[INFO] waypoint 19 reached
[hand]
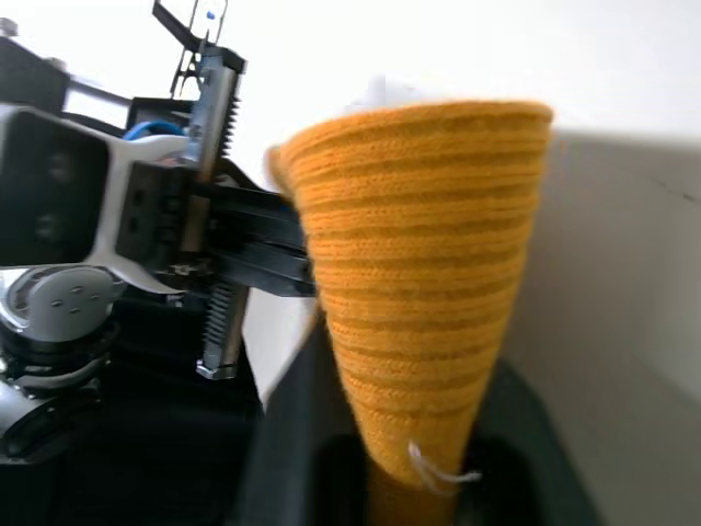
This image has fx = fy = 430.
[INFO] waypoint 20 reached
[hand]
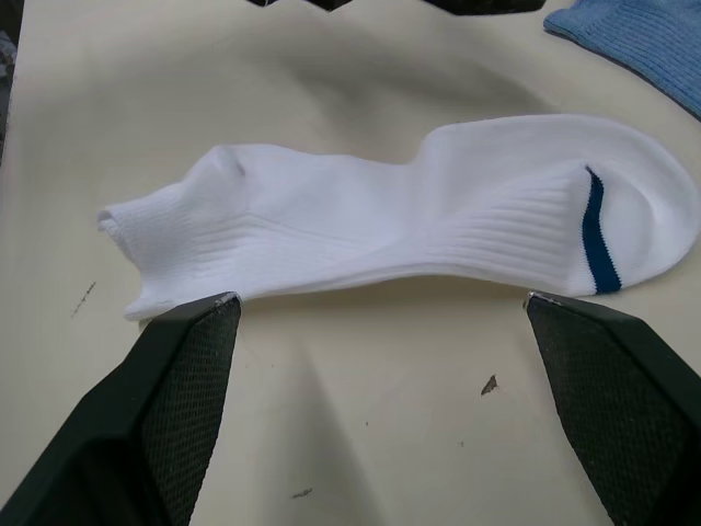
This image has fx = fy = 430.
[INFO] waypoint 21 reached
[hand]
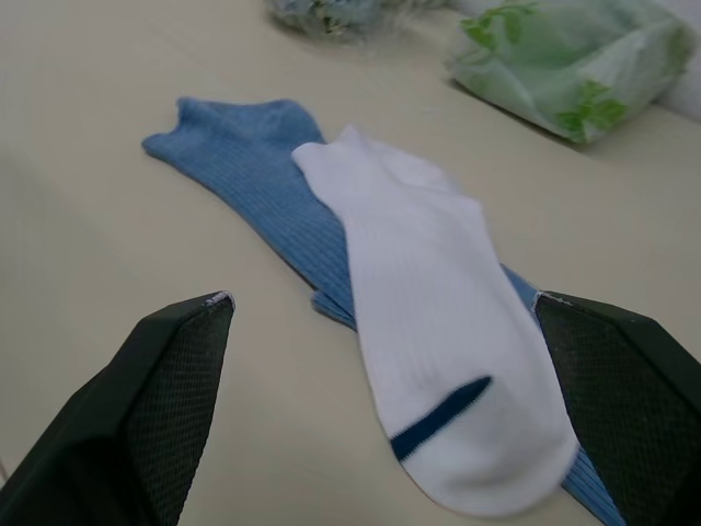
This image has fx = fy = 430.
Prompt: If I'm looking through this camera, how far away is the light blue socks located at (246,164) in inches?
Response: It's 9.1 inches away.

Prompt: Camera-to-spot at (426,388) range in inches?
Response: The depth is 5.9 inches.

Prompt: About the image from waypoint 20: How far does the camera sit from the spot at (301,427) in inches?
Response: The camera is 5.0 inches from the spot at (301,427).

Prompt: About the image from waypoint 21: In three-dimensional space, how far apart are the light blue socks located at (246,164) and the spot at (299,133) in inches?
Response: Estimated: 1.8 inches.

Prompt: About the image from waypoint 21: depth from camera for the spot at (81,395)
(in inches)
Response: I'd estimate 2.4 inches.

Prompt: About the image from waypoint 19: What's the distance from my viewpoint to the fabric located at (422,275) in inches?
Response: Somewhere near 2.1 inches.

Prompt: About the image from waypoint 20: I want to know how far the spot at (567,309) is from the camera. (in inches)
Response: The spot at (567,309) sits about 3.4 inches away.

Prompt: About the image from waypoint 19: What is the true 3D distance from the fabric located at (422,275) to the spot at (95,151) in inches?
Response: Around 4.9 inches.

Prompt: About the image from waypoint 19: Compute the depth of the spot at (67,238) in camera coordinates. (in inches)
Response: 5.3 inches from the camera.

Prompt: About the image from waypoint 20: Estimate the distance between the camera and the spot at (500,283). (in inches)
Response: Maybe 5.6 inches.

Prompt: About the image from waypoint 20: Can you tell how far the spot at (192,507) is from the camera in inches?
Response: Maybe 2.8 inches.

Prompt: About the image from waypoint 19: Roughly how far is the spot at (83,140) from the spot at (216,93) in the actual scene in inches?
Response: Approximately 1.8 inches.

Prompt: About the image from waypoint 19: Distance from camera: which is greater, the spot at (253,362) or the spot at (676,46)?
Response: I think the spot at (253,362).

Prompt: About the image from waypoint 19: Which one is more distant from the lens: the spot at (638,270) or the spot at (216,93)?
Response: It would be the spot at (216,93).

